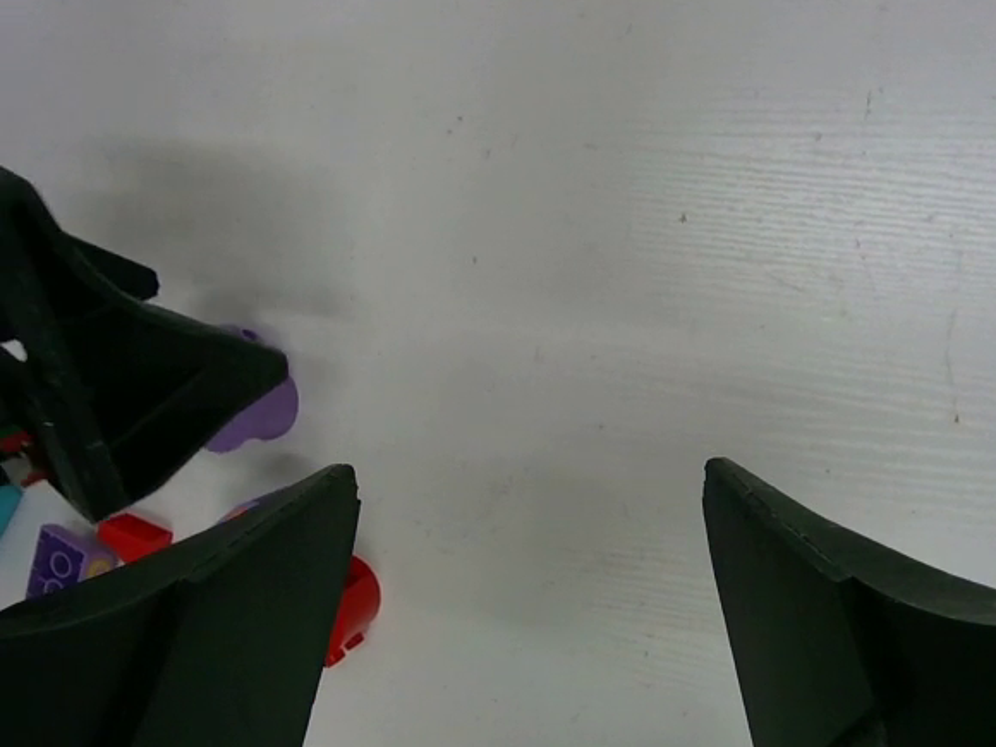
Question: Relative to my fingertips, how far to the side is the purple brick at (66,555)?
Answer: Left: 24.0 cm.

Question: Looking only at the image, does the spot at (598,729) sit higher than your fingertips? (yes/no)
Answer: No.

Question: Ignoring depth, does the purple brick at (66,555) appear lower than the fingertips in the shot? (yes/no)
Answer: Yes.

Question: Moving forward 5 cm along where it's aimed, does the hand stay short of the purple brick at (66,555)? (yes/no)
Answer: Yes.

